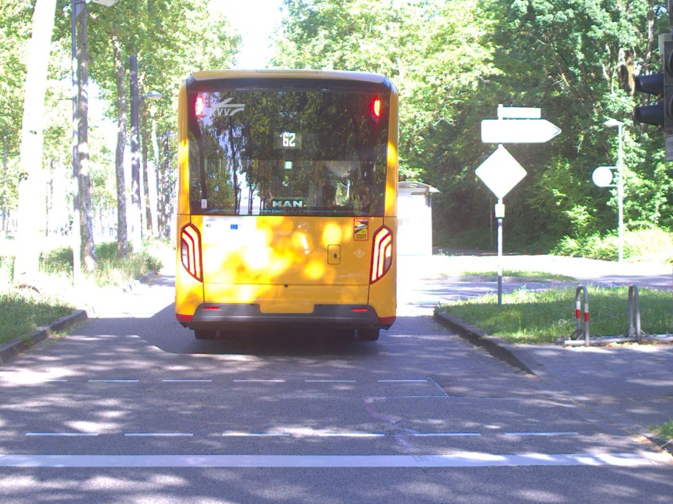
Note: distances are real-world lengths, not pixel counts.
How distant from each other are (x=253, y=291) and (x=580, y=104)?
161ft

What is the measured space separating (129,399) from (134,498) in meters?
5.35

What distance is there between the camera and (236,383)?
15.9 metres

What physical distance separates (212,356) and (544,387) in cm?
474

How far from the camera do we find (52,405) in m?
13.8

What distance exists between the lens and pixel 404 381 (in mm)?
16214

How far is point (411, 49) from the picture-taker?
64.2 m

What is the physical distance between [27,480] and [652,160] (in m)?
48.4

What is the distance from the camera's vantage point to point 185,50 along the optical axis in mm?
54787

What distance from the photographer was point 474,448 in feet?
37.6

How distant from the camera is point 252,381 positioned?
16.1 m

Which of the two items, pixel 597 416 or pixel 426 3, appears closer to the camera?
pixel 597 416

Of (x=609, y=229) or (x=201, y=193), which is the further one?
(x=609, y=229)

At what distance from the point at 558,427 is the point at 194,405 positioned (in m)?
3.26

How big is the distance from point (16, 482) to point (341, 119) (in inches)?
353

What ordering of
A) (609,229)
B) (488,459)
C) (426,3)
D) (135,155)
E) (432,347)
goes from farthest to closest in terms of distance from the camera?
1. (426,3)
2. (609,229)
3. (135,155)
4. (432,347)
5. (488,459)

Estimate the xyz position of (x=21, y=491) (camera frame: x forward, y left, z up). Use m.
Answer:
(9.46, 1.84, -1.39)

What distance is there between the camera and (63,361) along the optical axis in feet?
58.8

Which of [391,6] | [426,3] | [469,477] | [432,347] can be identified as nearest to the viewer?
[469,477]

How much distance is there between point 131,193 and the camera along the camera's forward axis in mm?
51115

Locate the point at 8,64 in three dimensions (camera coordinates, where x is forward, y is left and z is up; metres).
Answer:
(74.67, 15.11, 8.61)

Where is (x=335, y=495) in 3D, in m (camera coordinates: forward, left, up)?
(9.36, 0.01, -1.39)

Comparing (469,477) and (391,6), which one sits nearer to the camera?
(469,477)
